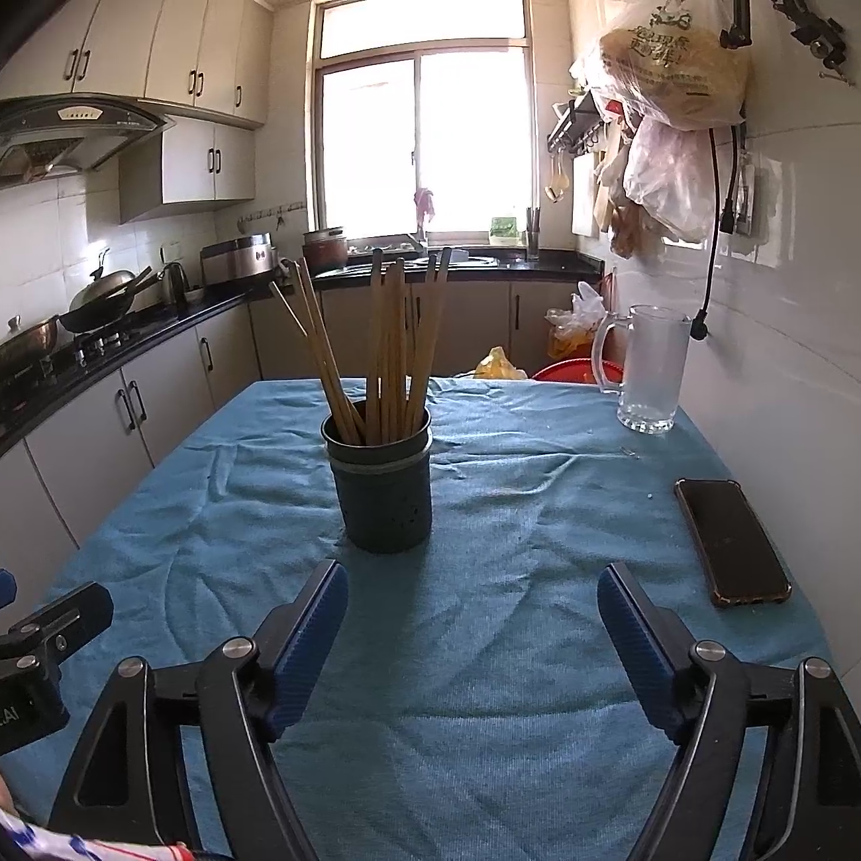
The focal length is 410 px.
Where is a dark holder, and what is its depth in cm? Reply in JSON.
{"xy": [381, 482], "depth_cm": 27.8}
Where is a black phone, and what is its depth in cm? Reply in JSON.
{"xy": [742, 566], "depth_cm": 27.8}
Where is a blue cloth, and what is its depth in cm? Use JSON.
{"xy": [473, 718], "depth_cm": 20.1}
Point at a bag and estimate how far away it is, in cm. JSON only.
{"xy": [668, 177], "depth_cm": 53.4}
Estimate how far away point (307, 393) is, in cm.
59.3
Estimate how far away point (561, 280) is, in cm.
136.0
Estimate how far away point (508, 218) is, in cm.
174.5
